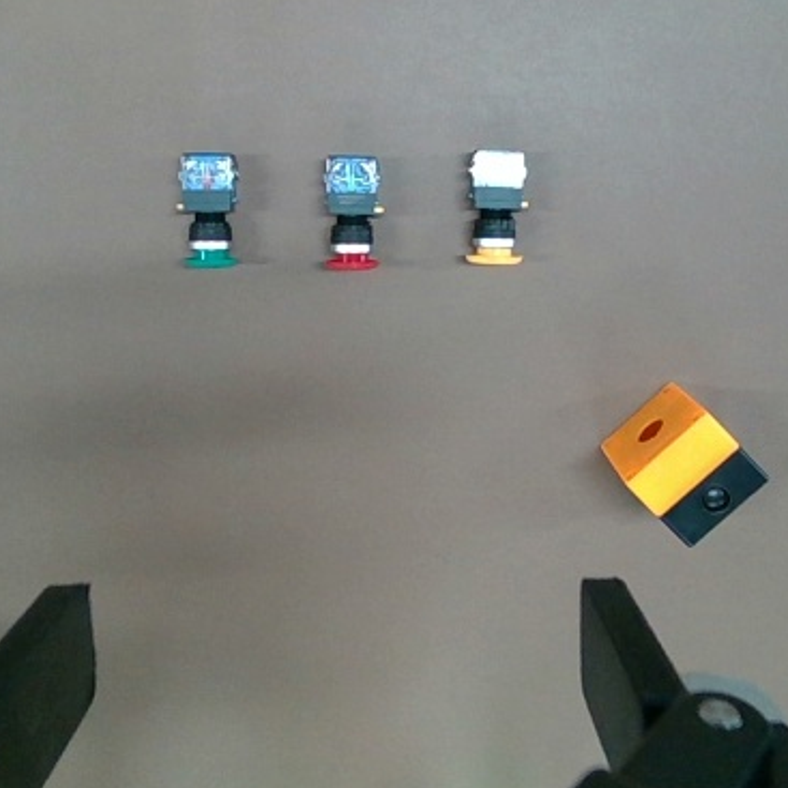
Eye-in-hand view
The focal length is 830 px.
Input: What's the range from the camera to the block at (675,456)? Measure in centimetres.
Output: 54.3 cm
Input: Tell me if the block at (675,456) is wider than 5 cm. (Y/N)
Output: Y
